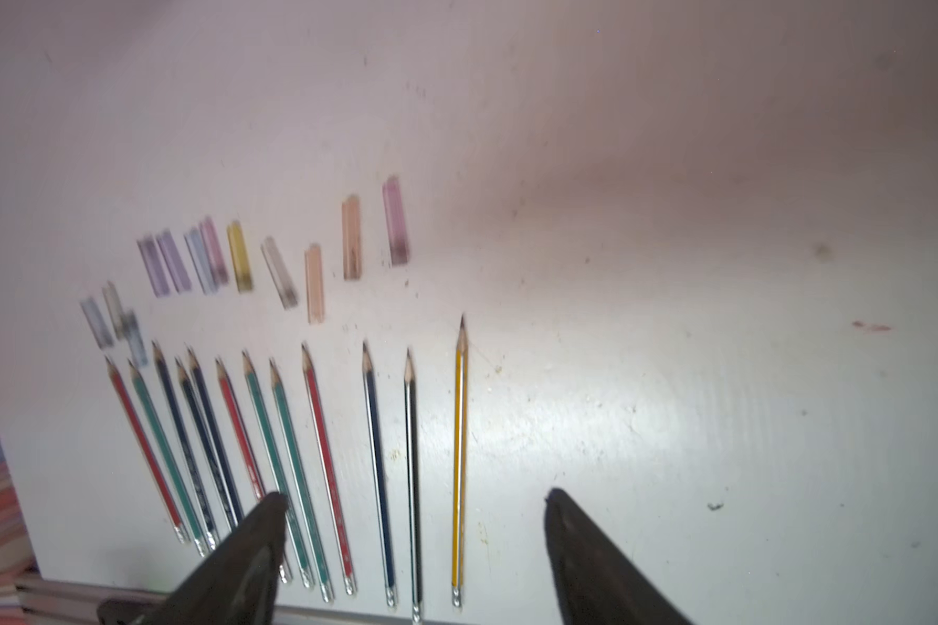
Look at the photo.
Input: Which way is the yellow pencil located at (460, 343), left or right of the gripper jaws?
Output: right
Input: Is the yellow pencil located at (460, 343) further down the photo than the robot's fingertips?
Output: no
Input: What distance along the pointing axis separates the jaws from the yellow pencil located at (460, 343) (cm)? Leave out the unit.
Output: 12.6
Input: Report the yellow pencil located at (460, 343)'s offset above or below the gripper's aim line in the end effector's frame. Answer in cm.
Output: 2.8 down
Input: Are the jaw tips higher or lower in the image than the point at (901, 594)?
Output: higher
